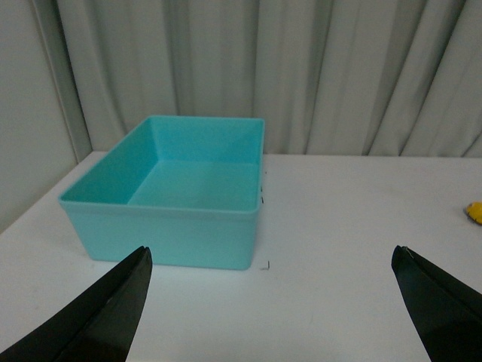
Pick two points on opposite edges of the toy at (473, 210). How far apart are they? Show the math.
Real size ≈ 3.4 cm
Edges: (473, 202), (473, 221)
Size in pixels = 221 − 202 = 19 px
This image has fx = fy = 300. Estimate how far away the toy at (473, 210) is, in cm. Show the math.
Depth = focal length × real size / size in pixels = 300 × 3.4 / 19 = 53.7 cm
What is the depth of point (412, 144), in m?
0.647
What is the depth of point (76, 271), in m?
0.417
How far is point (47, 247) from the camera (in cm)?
45.6
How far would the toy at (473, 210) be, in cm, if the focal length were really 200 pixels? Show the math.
Depth = focal length × real size / size in pixels = 200 × 3.4 / 19 = 35.8 cm
